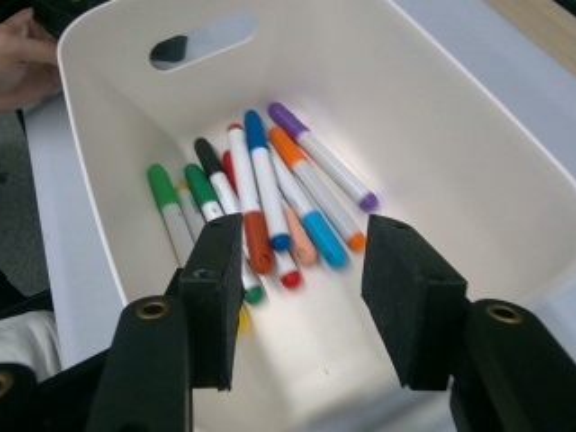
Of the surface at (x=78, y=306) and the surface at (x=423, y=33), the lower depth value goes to the surface at (x=423, y=33).
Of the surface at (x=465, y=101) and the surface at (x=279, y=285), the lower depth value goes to the surface at (x=465, y=101).
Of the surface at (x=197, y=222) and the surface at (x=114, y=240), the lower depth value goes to the surface at (x=114, y=240).
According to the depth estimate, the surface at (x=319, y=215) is 0.301 m from the camera.
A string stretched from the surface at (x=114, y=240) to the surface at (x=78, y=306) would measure 0.173 m.
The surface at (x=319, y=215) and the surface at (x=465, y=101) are 0.132 m apart.
